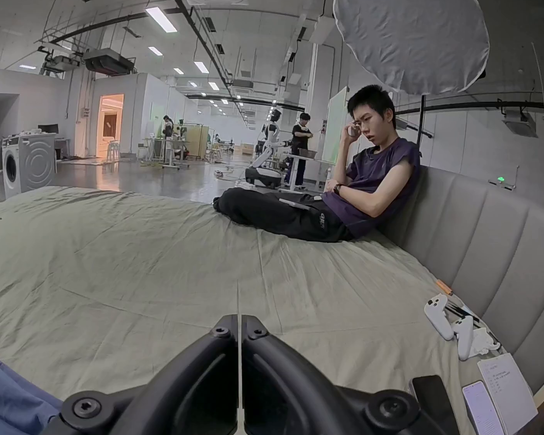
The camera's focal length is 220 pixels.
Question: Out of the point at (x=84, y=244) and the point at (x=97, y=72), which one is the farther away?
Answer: The point at (x=97, y=72)

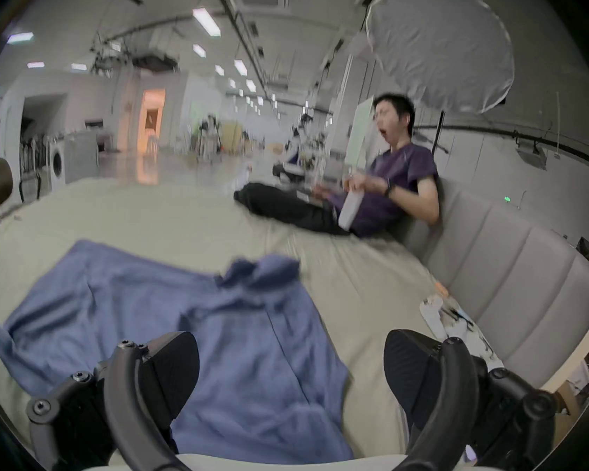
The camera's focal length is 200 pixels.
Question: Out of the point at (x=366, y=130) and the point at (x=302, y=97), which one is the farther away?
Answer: The point at (x=302, y=97)

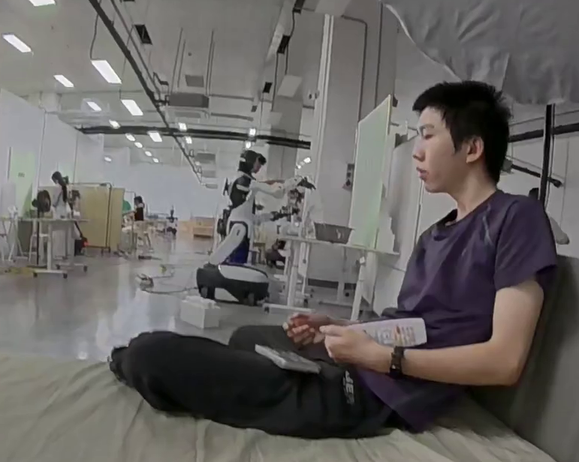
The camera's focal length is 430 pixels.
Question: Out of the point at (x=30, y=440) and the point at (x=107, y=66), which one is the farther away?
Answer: The point at (x=107, y=66)

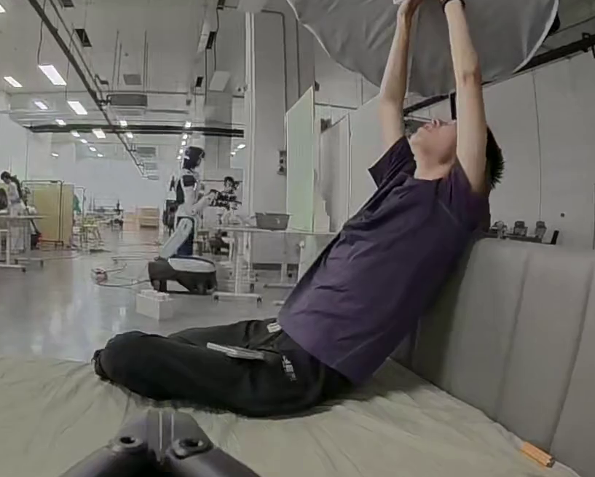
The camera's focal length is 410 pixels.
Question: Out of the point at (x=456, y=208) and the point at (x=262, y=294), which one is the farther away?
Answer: The point at (x=262, y=294)

